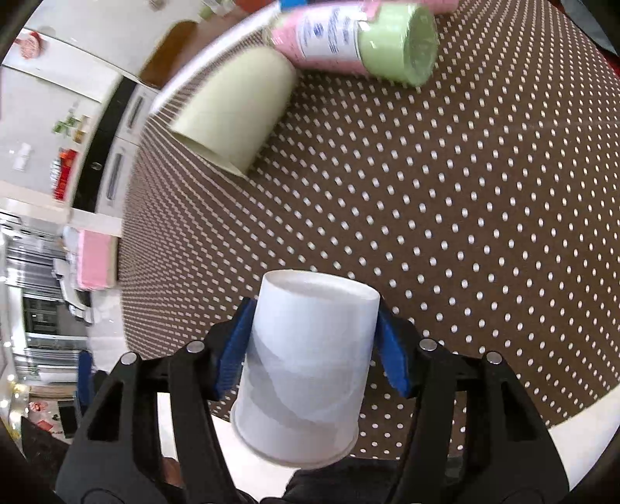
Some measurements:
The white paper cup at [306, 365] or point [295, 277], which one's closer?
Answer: The white paper cup at [306, 365]
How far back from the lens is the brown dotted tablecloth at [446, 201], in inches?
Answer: 4.8 in
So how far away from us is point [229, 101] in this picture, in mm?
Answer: 137 mm
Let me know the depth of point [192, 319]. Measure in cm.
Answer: 21.4 cm
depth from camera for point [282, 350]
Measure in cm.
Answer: 8.4 cm
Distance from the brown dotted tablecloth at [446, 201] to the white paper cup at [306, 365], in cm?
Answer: 11.4 cm
